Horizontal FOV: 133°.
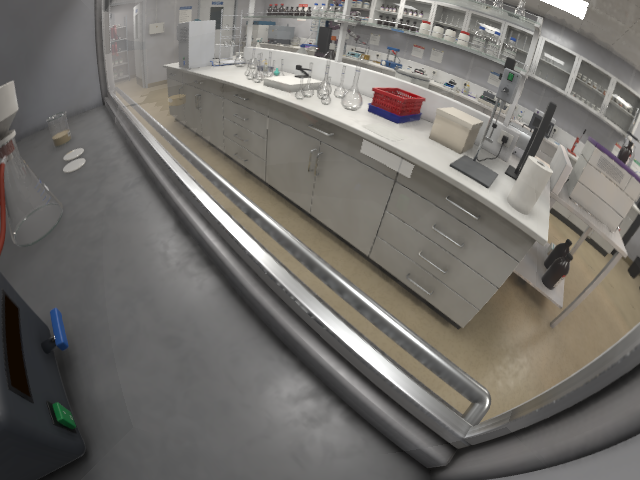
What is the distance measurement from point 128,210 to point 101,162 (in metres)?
0.262

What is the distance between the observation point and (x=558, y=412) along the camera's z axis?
0.314 ft

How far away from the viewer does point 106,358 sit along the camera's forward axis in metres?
0.221

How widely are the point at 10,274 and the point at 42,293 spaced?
116 mm

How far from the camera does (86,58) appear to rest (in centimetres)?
67.2

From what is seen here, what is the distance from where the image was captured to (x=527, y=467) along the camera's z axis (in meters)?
0.091

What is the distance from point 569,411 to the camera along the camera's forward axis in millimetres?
90

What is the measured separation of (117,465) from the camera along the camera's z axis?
14.5 centimetres

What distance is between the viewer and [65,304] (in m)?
0.249

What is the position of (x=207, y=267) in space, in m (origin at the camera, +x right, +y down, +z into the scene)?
(-0.147, 0.036, 0.340)

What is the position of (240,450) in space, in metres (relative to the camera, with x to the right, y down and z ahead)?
(-0.071, 0.189, 0.191)

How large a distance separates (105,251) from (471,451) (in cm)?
50.2

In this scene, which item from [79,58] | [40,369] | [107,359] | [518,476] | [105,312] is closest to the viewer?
[518,476]

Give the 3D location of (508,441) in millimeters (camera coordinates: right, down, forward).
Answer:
(132, 142, 125)

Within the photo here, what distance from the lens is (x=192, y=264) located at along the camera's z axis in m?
0.339

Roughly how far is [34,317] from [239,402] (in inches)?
9.85

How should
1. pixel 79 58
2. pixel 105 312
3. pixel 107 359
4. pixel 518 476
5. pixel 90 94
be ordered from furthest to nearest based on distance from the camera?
pixel 90 94 → pixel 79 58 → pixel 105 312 → pixel 107 359 → pixel 518 476

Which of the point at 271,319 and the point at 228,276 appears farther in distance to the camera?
the point at 228,276

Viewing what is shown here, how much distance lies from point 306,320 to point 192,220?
21.4cm

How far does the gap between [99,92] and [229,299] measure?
48.04 inches

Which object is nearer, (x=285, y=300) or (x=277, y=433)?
(x=277, y=433)

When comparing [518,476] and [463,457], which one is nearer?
[518,476]

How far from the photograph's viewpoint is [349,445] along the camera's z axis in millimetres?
208
